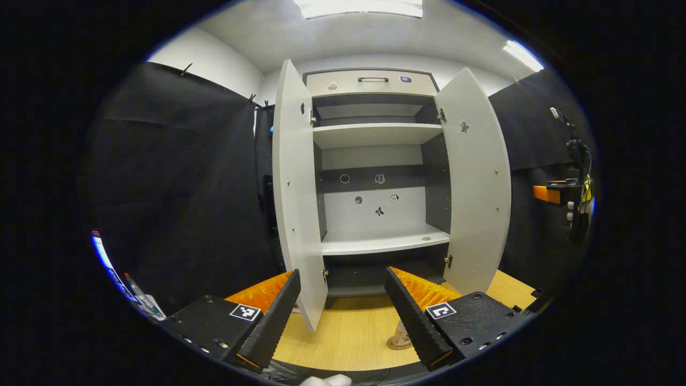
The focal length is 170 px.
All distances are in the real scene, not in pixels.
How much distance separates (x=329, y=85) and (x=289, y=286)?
0.64m

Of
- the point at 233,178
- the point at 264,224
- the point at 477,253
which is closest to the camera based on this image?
the point at 477,253

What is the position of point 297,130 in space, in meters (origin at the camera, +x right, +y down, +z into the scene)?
(-0.111, -0.171, 0.358)

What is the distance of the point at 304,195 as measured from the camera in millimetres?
396

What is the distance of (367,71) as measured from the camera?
1.556 ft

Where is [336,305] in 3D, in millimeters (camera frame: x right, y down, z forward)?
(-43, 514, 581)

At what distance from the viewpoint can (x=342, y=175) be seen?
0.76 metres

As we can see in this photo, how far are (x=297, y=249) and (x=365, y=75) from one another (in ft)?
2.13

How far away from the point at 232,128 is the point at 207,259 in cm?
86.6

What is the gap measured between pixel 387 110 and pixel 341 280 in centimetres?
83.4

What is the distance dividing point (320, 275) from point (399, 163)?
0.61 metres

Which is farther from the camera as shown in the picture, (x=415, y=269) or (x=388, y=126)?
(x=415, y=269)

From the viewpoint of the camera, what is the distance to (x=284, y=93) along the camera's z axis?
270 mm

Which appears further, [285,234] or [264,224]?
[264,224]

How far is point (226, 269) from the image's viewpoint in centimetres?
72.1

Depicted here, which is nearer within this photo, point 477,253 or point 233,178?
point 477,253

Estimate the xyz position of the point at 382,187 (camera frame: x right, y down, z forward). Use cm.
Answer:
(16.3, -4.5, 76.8)

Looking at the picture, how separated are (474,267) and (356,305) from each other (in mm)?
479

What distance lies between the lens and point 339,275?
2.215 feet

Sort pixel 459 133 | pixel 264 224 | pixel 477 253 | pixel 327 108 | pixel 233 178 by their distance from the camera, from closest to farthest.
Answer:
pixel 477 253
pixel 459 133
pixel 327 108
pixel 233 178
pixel 264 224

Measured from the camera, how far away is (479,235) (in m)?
0.35

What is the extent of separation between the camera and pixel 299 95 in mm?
363

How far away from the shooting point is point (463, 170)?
0.42 metres
